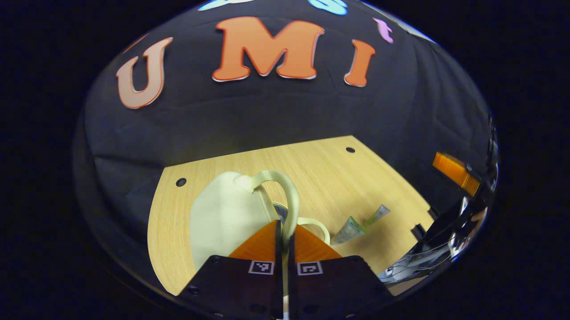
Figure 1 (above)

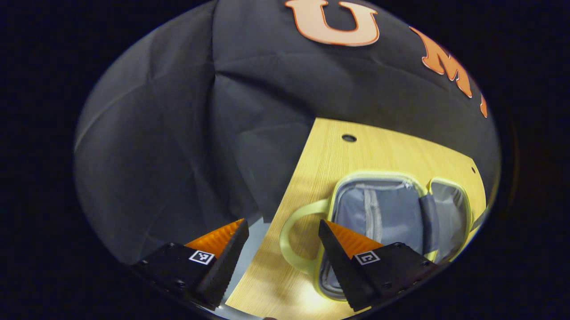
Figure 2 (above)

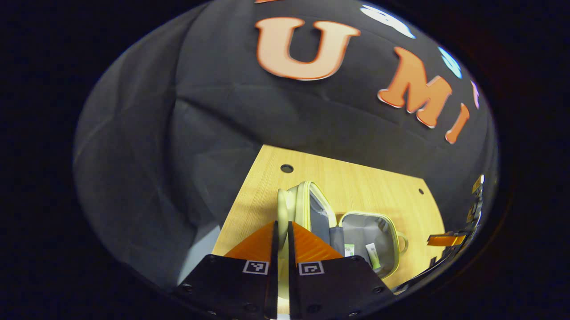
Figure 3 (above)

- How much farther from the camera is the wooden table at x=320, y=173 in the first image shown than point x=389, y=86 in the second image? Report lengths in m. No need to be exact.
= 0.27
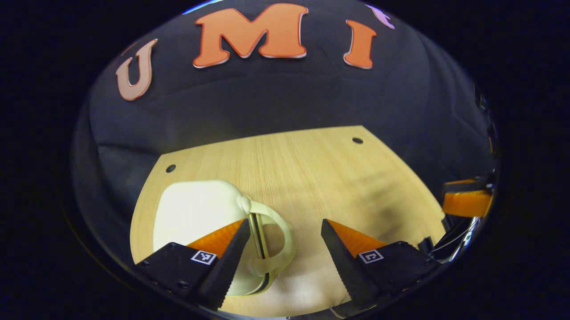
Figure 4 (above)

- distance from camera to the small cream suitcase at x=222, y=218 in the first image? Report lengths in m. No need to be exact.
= 0.13
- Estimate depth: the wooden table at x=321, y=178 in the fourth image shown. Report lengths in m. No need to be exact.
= 0.40
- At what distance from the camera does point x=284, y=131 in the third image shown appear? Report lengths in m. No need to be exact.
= 0.63
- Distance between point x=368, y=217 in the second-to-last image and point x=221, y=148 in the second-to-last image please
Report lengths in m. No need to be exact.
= 0.75
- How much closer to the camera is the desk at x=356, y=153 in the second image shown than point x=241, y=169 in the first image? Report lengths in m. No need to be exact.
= 0.21
